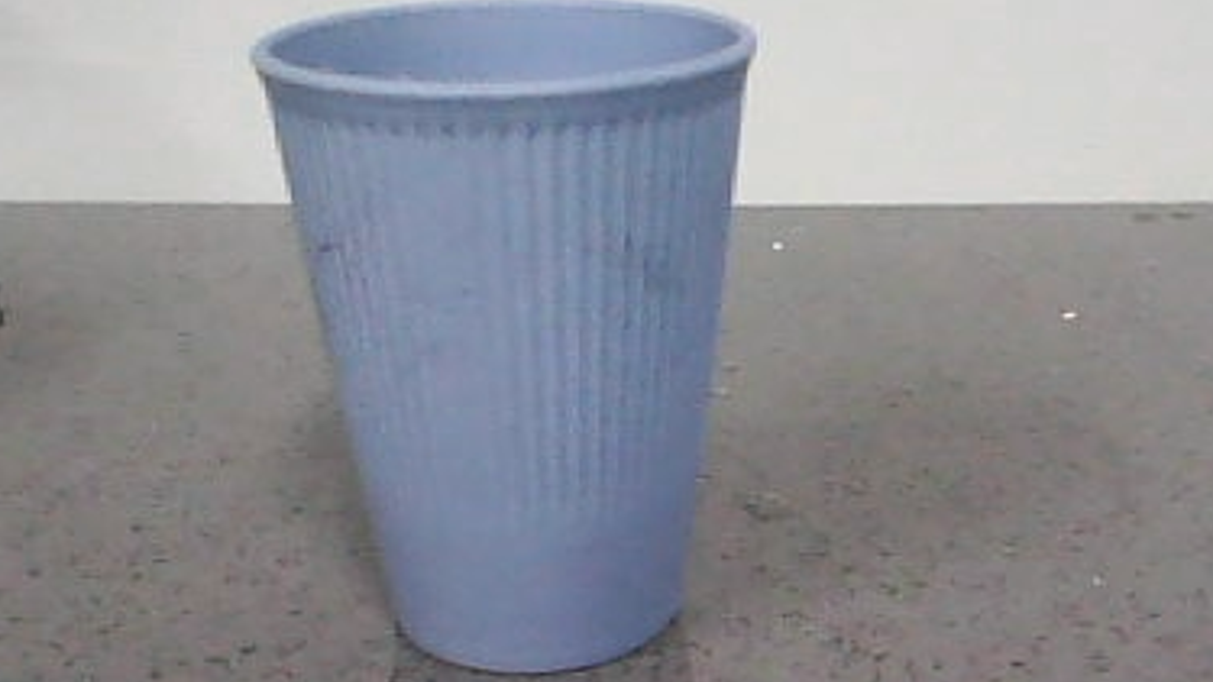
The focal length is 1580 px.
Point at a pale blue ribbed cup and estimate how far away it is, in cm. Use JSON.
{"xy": [509, 166], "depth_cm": 23.1}
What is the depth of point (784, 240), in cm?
52.2
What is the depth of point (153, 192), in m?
0.583
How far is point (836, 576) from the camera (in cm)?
31.9
